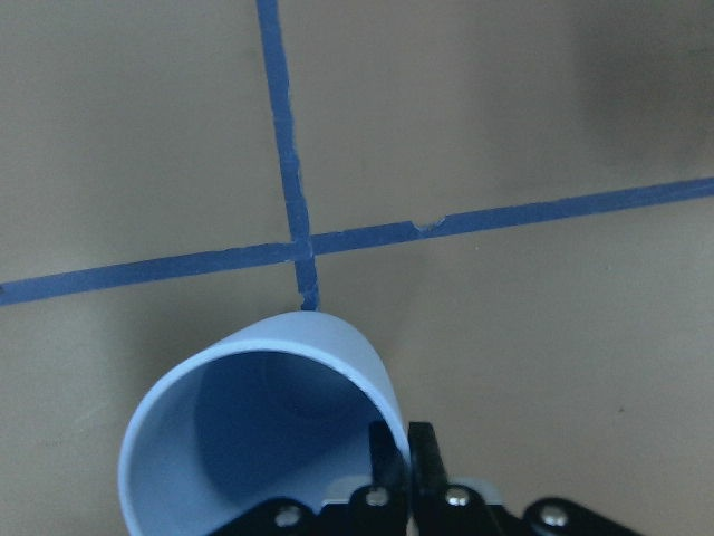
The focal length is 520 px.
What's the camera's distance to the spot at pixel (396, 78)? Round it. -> I'd say 24 cm.
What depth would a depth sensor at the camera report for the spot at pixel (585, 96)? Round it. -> Depth: 25 cm.
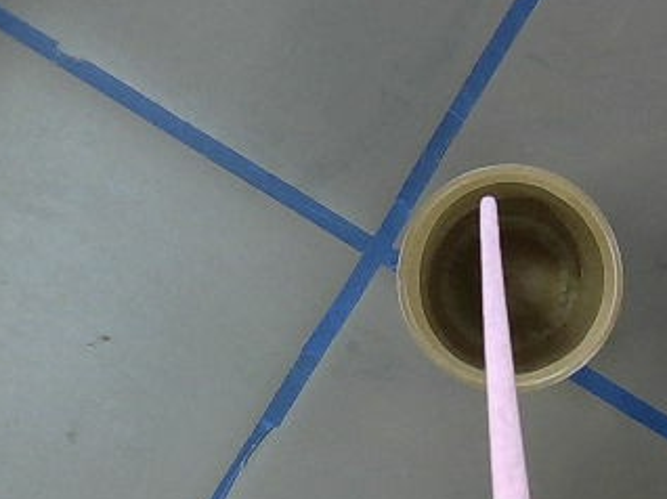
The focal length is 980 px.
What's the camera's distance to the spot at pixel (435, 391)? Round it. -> I'd say 48 cm.
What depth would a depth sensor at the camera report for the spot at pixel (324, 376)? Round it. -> Depth: 49 cm.
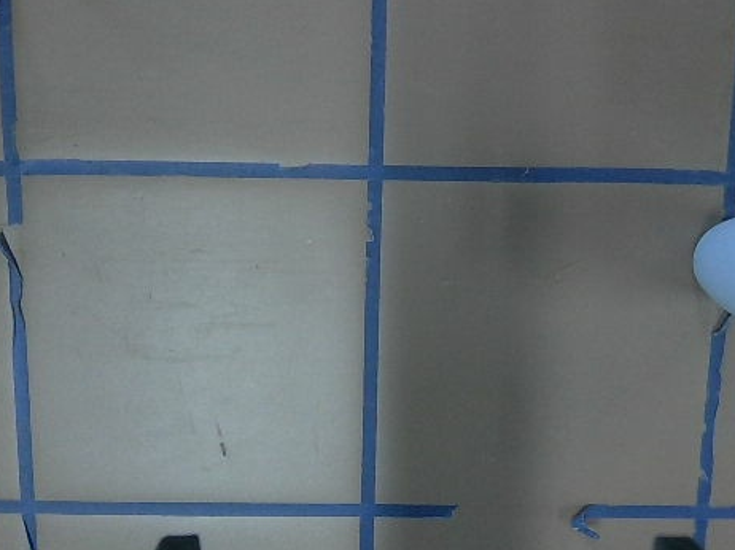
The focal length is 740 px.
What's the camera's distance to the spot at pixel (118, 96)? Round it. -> I'd say 48 cm.
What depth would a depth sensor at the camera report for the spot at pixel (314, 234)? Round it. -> Depth: 49 cm.
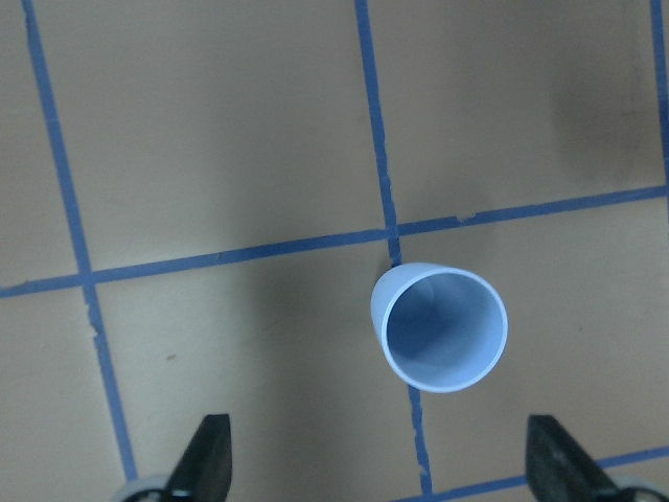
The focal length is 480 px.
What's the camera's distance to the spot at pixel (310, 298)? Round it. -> I'd say 39 cm.
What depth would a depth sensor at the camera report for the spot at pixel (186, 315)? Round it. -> Depth: 38 cm.
